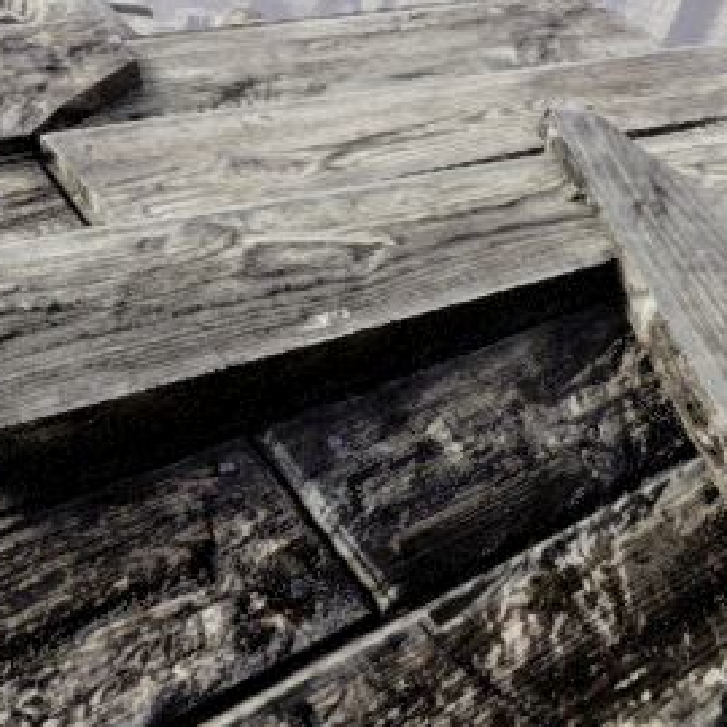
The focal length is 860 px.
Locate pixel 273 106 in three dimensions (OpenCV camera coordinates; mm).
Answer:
(-307, -829, 3069)

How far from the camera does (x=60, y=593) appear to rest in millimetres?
1632

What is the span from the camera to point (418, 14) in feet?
13.0

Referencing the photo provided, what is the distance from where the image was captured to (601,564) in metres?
1.97

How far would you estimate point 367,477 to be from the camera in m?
2.02

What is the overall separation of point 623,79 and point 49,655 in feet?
11.1

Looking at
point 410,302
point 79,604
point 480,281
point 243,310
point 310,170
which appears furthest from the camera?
point 310,170

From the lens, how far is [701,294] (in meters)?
2.62

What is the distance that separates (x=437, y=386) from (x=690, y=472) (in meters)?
0.70

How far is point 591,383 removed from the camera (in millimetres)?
2440

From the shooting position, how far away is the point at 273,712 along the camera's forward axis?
5.05 feet

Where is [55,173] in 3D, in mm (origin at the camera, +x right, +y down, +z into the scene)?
(-901, -528, 2621)

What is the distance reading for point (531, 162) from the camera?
3.08 meters

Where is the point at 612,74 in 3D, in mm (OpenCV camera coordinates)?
(1053, -1184, 3943)

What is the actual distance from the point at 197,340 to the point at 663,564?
1.21 m

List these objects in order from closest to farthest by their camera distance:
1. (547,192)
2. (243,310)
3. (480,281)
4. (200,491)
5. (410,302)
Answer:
(200,491), (243,310), (410,302), (480,281), (547,192)

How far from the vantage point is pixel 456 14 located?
406 centimetres

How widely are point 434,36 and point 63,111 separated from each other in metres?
1.71

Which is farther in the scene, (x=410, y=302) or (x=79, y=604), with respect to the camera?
(x=410, y=302)

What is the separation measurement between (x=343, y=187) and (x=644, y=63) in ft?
6.90

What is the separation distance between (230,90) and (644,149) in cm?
153

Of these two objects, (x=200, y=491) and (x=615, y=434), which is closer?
(x=200, y=491)

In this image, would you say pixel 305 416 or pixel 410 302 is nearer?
pixel 305 416
